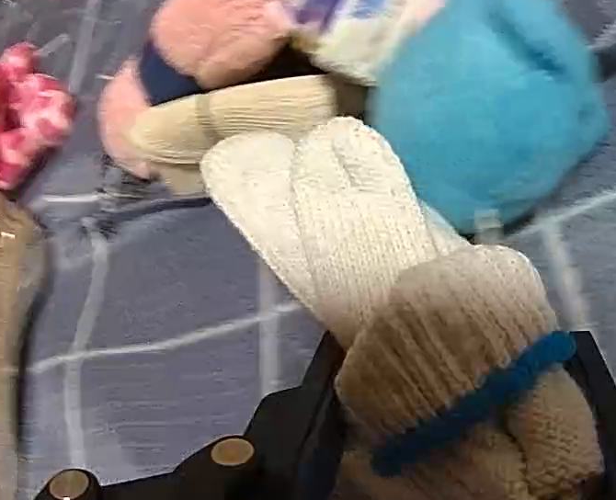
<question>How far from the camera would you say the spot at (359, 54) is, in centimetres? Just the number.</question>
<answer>16.7</answer>
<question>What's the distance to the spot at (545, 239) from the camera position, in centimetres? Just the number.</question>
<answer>16.0</answer>
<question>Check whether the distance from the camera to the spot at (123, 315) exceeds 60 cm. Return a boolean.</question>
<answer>false</answer>
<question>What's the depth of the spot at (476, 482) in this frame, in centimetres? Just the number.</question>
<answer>8.5</answer>
